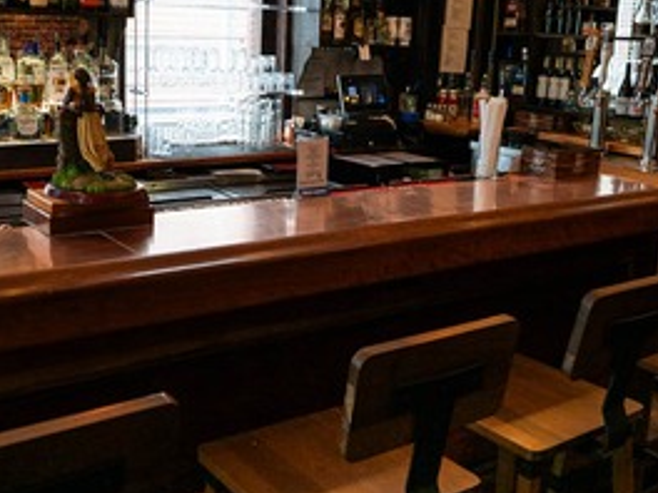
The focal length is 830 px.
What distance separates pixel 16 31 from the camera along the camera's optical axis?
4.13 m

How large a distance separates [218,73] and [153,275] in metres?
3.79

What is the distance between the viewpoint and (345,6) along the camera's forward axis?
511 cm

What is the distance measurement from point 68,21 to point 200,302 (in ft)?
10.6

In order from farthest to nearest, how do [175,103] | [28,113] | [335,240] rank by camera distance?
[175,103]
[28,113]
[335,240]

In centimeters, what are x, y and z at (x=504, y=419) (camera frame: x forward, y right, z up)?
(186, 38, -36)

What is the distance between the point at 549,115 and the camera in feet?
18.6

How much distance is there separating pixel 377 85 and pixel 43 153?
7.08 feet

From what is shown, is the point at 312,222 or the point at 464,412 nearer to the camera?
the point at 464,412

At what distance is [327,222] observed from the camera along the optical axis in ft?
6.00

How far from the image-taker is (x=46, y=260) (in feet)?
4.75

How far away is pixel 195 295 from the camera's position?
1519 millimetres

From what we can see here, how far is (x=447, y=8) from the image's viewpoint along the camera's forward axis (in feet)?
17.9

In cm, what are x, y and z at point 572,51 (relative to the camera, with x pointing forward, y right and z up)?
(612, 182, 149)

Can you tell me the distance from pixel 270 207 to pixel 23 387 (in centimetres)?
71

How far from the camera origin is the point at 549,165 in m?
2.65

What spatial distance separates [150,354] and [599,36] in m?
4.42

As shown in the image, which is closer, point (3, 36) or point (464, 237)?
point (464, 237)

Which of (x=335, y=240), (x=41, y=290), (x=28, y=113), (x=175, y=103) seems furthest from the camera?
(x=175, y=103)

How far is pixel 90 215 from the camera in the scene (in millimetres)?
1670

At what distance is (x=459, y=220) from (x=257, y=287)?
57cm

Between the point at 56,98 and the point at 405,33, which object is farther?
the point at 405,33

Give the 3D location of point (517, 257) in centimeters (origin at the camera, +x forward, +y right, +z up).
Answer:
(222, 50, -2)
